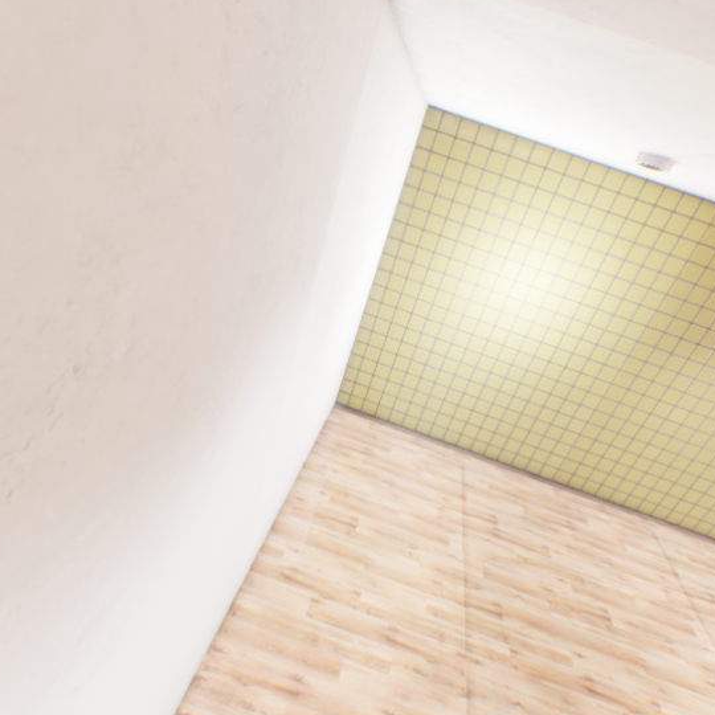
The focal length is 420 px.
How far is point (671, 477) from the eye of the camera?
6221 millimetres

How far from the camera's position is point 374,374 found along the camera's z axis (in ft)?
21.6

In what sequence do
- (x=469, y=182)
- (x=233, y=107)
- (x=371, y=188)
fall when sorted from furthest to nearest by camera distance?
(x=469, y=182)
(x=371, y=188)
(x=233, y=107)

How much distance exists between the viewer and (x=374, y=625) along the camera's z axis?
155 inches

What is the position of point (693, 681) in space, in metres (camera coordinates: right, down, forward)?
(3.45, 3.31, 4.26)

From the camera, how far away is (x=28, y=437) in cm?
80

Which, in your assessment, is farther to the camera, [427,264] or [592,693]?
[427,264]

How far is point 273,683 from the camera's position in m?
3.36

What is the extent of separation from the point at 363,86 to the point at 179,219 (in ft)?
5.02

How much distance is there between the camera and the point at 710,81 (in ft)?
5.11

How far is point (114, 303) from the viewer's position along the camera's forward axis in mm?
891

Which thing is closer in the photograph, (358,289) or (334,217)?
(334,217)

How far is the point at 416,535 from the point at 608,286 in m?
3.98

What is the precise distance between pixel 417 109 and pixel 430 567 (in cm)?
484

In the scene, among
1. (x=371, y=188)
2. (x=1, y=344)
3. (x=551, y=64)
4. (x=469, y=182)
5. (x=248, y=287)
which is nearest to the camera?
(x=1, y=344)

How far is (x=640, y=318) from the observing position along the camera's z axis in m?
5.41

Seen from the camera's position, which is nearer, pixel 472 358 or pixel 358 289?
pixel 358 289

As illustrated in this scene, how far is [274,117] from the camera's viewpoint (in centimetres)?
126

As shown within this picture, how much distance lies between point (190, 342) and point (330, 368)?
11.4 ft

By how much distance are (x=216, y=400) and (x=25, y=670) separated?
33.7 inches

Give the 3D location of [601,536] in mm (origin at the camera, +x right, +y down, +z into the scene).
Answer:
(3427, 2496, 5812)

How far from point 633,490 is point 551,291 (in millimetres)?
3538

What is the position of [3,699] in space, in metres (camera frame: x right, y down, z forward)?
(-0.80, 0.77, 1.04)
